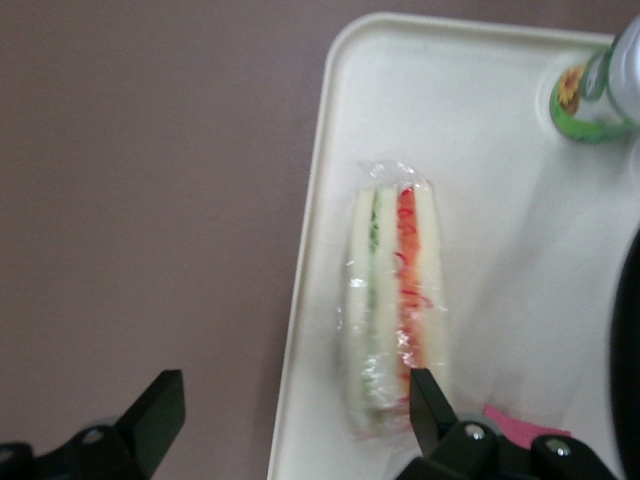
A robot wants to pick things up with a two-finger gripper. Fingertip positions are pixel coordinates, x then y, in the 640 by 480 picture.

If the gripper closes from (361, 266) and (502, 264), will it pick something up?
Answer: No

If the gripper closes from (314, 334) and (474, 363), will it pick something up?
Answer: Yes

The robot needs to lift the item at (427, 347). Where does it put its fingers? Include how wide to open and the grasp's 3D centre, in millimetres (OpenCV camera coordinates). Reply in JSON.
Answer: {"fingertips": [[321, 309], [461, 306]], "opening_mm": 78, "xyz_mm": [37, 38, 218]}

